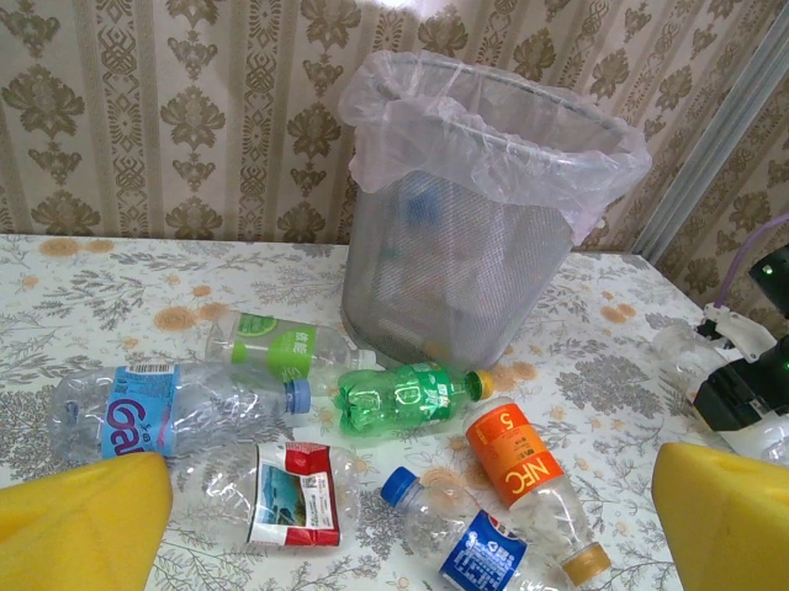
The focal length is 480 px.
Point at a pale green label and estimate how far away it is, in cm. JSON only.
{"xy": [289, 360], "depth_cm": 44.4}
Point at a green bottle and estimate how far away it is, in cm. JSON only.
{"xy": [409, 397], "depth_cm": 44.1}
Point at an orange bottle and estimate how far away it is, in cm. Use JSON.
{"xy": [533, 485], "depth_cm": 39.7}
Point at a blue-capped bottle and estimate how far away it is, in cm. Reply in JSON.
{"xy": [176, 411], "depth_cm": 37.7}
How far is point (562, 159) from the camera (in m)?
0.351
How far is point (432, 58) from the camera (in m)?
0.522
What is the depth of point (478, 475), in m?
0.452
